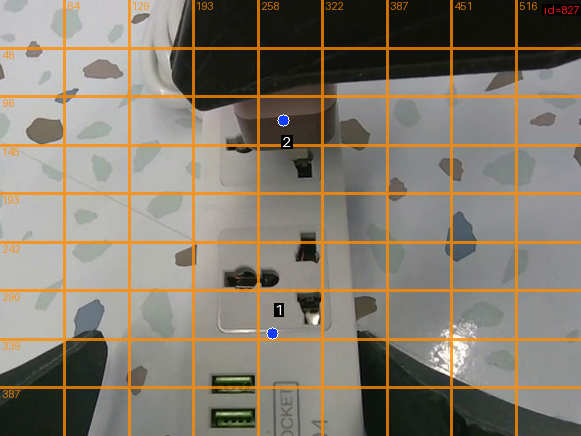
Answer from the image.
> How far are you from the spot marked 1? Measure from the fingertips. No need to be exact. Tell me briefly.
I'd put it at 3 centimeters.
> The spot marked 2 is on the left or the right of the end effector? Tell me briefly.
I'd say right.
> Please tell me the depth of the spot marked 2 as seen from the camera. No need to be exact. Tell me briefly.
The camera is 11 centimeters from the spot marked 2.
